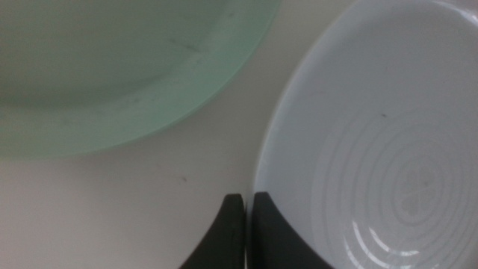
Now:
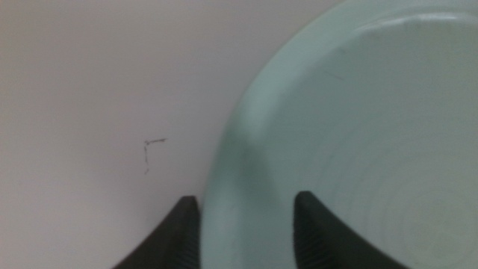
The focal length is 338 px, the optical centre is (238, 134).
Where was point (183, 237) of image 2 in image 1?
on the gripper
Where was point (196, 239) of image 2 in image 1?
on the gripper
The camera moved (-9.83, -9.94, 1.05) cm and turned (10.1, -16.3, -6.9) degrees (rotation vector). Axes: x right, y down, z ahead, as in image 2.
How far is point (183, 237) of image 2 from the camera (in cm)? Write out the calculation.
In image 1: it moves with the camera, so can't triangulate
Depth by eye ≈ 9.1 cm
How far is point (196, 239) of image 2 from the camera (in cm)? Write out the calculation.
In image 1: it moves with the camera, so can't triangulate
Depth by eye ≈ 10.9 cm
